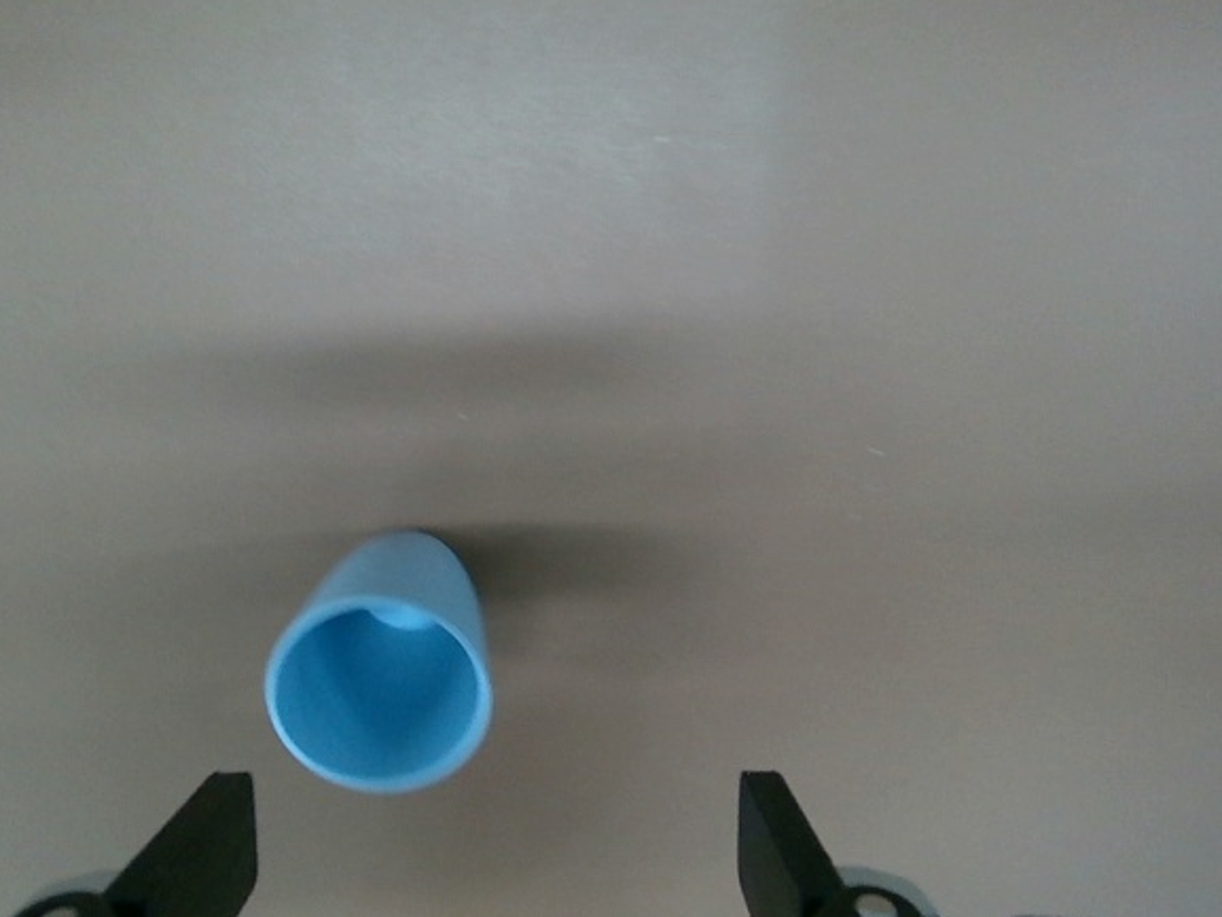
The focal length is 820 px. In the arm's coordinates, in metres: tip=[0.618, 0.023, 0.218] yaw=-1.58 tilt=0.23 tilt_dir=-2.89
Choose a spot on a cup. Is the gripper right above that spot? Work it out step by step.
Cup: at (380, 668)
Spot straight below the gripper: (498, 465)
Offset right in the picture ≈ -0.057 m
Offset up in the picture ≈ -0.087 m
Picture right, in the arm's axes = (cos(yaw), sin(yaw)) = (cos(-1.58), sin(-1.58)) = (-0.009, -1.000)
Picture up, in the arm's axes = (-sin(yaw), cos(yaw)) = (1.000, -0.009)
Move = offset right * picture right + offset up * picture up = -0.057 * (-0.009, -1.000) + (-0.087) * (1.000, -0.009) = (-0.086, 0.058) m
New position = tip + move = (0.618, 0.023) + (-0.086, 0.058) = (0.532, 0.081) m
Length of the move = sqrt((-0.086)^2 + 0.058^2) = 0.104 m
Lined up (within 0.02 m)? 0.104 >= 0.02, so no
